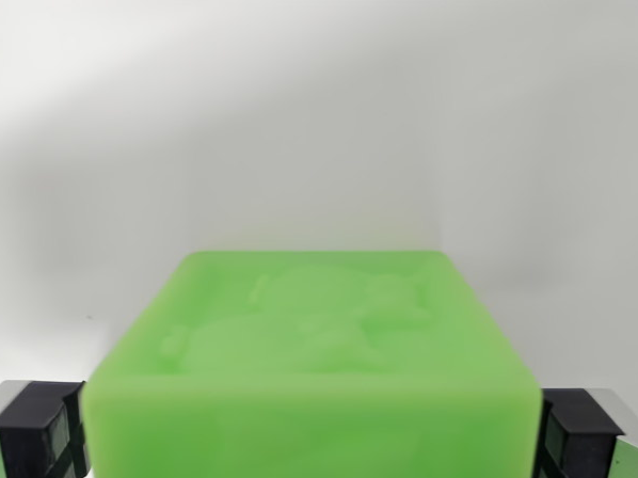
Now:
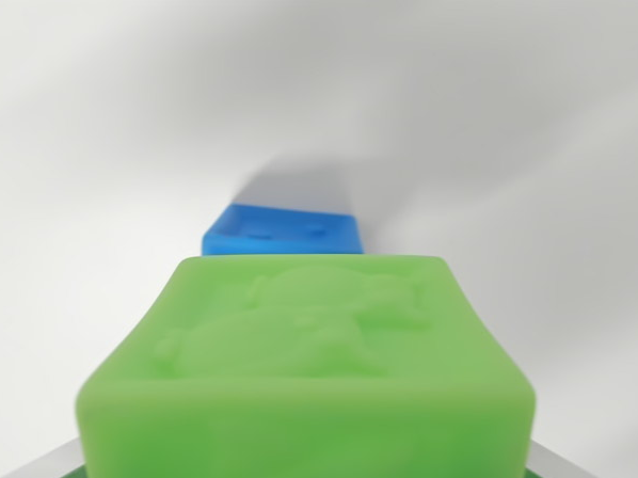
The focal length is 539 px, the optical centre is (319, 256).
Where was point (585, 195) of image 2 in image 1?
out of view
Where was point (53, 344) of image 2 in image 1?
out of view
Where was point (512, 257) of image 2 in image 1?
out of view
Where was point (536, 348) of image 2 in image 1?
out of view
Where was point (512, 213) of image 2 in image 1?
out of view
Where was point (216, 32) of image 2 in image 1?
out of view
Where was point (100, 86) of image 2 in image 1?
out of view
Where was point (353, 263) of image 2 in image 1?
moved
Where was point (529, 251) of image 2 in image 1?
out of view
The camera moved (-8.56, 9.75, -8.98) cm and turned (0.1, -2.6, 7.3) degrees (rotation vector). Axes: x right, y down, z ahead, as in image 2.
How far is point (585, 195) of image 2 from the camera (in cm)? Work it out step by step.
Match in image 1: out of view, so can't triangulate
Depth by eye ≈ 22.3 cm
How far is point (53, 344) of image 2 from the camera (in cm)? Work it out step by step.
Match in image 1: out of view, so can't triangulate
Depth by eye ≈ 24.6 cm
